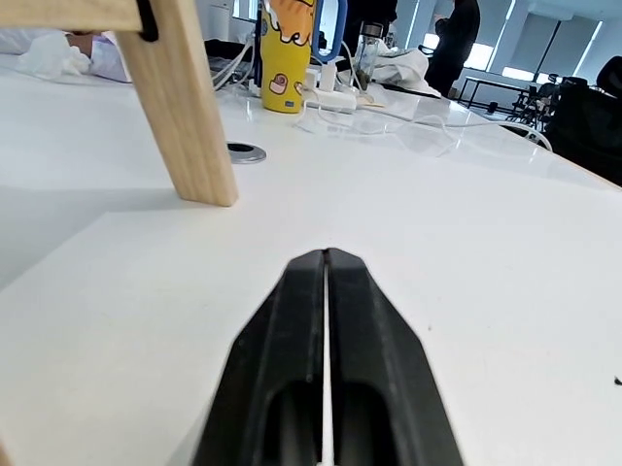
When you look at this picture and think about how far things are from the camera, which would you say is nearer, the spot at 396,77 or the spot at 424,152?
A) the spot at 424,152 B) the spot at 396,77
A
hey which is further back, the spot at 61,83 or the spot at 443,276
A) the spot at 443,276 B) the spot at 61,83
B
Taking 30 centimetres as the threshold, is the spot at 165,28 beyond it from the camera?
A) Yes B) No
B
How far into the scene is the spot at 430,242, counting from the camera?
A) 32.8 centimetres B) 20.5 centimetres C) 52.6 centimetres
B
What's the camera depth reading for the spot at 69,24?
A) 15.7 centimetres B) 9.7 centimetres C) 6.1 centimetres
B
